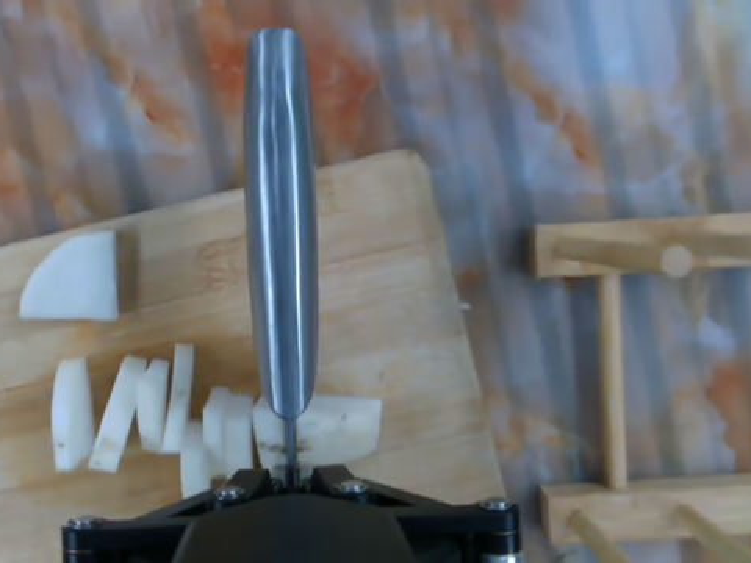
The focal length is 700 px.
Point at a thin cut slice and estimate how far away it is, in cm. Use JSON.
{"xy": [69, 393], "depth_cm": 27.5}
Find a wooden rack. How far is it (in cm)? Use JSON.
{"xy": [709, 509], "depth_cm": 29.4}
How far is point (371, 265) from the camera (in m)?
0.288
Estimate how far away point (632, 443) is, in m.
0.307
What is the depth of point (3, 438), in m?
0.298
